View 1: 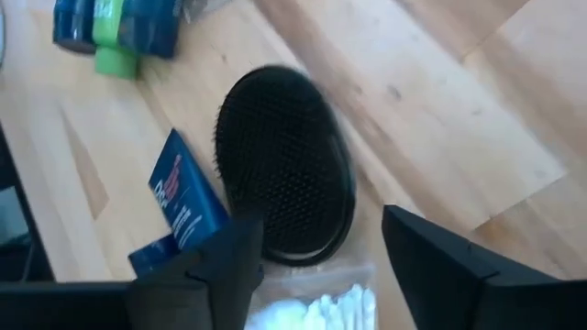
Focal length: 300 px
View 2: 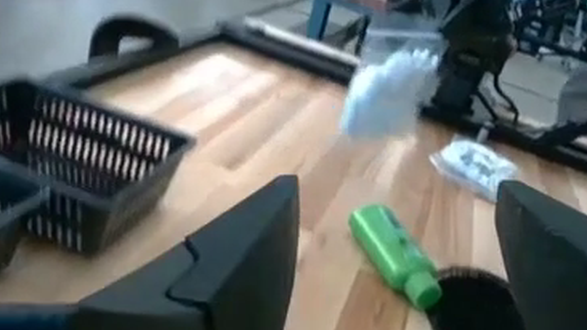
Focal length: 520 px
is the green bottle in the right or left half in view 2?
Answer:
right
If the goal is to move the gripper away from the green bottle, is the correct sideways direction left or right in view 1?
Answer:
right
